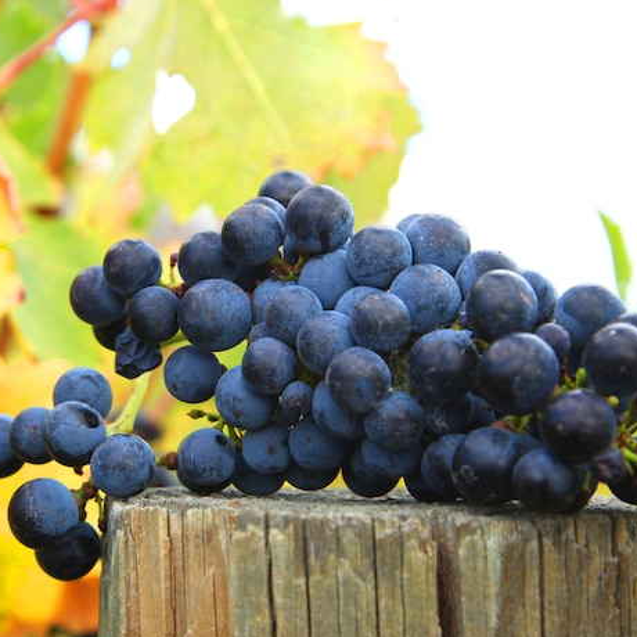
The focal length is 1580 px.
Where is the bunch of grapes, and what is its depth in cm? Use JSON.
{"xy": [353, 375], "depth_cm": 26.8}
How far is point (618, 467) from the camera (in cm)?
26.5
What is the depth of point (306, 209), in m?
0.287
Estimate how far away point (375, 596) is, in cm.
26.4
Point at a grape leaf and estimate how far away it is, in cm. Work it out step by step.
Location: (237, 85)
Endpoints: (87, 60), (411, 112)
Size in the image = sqrt((411 - 87)^2 + (112 - 60)^2) = 328 px
Real size: about 8.6 cm
Depth = focal length * real size / size in the image = 1580 * 8.6 / 328 = 41.4 cm
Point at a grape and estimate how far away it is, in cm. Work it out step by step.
Location: (517, 374)
Endpoints: (485, 399), (550, 348)
Size in the image = sqrt((550 - 485)^2 + (399 - 348)^2) = 83 px
Real size: about 1.4 cm
Depth = focal length * real size / size in the image = 1580 * 1.4 / 83 = 26.7 cm
